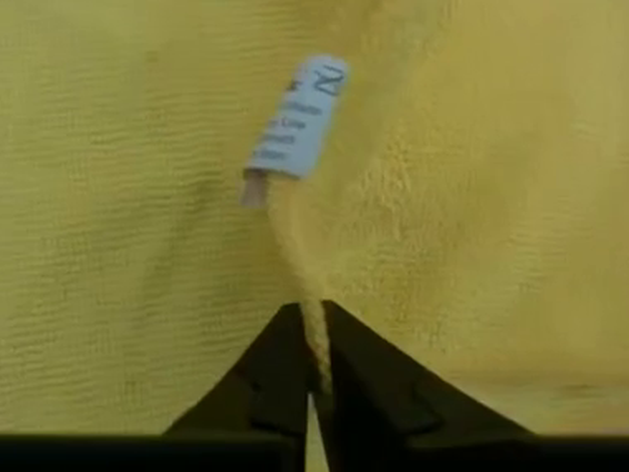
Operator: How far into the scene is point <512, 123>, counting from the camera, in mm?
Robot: Relative to the camera, point <512, 123> sits at a depth of 130 millimeters.
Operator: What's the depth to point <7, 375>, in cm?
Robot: From where the picture was taken, point <7, 375> is about 10.7 centimeters away.
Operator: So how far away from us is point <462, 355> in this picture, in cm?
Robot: The estimated depth of point <462, 355> from the camera is 12.3 centimeters.
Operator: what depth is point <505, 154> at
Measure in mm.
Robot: From the viewpoint of this photo, point <505, 154> is 129 millimeters away.
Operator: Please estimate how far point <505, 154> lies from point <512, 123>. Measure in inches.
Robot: The real-world distance between point <505, 154> and point <512, 123> is approximately 0.3 inches.
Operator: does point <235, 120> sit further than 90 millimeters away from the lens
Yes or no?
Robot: Yes
